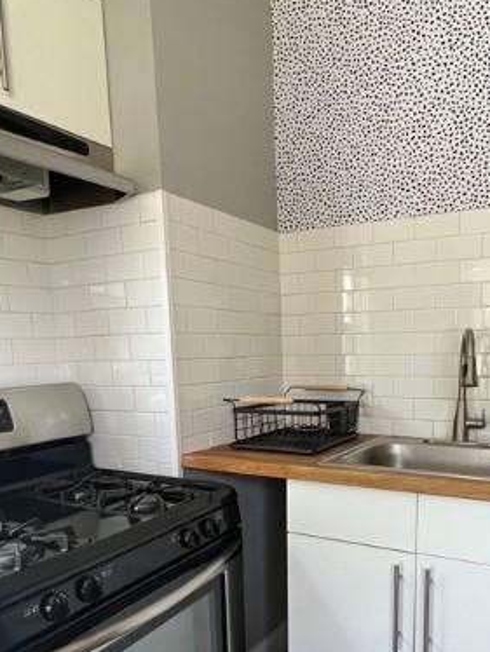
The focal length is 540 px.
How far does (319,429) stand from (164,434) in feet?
1.81

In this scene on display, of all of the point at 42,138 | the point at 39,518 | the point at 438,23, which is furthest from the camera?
the point at 438,23

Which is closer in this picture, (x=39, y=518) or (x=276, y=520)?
(x=39, y=518)

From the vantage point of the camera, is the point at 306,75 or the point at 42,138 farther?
the point at 306,75

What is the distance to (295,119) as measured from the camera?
2173 millimetres

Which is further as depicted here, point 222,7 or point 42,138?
point 222,7

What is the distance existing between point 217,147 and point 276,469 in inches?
41.6

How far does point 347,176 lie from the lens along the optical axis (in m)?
2.05

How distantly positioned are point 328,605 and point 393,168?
57.4 inches

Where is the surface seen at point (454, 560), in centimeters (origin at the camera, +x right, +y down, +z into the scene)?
(51, 57, 117)

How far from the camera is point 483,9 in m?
1.79

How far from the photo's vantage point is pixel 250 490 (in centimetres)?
181

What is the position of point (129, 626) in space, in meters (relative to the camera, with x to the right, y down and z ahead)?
(-0.23, 0.60, 1.00)

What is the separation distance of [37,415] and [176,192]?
2.48 feet

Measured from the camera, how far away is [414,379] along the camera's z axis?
1.84 m

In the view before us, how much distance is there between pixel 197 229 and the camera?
5.76 ft

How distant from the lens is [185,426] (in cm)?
162

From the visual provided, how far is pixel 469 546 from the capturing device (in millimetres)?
1153

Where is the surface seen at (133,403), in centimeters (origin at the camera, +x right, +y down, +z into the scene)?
(-33, 25, 167)

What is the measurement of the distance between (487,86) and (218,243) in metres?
0.97

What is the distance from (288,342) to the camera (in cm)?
215

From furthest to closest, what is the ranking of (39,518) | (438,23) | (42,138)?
1. (438,23)
2. (42,138)
3. (39,518)

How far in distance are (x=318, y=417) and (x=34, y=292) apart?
39.4 inches
